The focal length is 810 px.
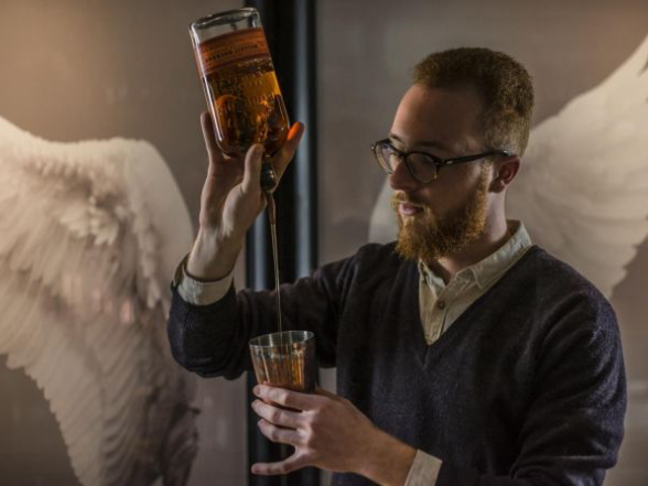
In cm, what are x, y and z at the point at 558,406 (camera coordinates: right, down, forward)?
(36, 25, 125)

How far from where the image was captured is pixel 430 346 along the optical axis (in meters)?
1.42

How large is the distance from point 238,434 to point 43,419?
18.1 inches

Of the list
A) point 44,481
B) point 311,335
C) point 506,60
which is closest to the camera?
point 311,335

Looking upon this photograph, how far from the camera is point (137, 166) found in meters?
1.84

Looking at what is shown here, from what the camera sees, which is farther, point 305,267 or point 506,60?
point 305,267

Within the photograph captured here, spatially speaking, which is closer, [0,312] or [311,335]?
[311,335]

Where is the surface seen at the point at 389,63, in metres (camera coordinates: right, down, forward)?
(0.16, -0.43, 1.95)

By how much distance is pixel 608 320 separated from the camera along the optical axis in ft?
4.39

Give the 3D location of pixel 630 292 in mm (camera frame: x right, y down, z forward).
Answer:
(757, 122, 2006)

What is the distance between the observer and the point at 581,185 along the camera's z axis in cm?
198

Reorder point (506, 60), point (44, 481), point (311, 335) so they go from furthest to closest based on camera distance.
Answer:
point (44, 481), point (506, 60), point (311, 335)

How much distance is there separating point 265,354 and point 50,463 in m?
0.88

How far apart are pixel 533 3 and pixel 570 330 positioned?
3.15ft

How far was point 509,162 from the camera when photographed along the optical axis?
1500 millimetres

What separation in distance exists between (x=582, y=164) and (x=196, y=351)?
1.06 meters

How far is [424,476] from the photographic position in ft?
3.93

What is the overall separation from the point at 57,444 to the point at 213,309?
611mm

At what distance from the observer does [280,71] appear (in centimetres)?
196

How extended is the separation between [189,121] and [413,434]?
90 centimetres

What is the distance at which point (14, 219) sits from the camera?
1703 millimetres

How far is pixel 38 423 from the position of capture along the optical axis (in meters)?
1.76

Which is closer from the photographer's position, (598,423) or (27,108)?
(598,423)
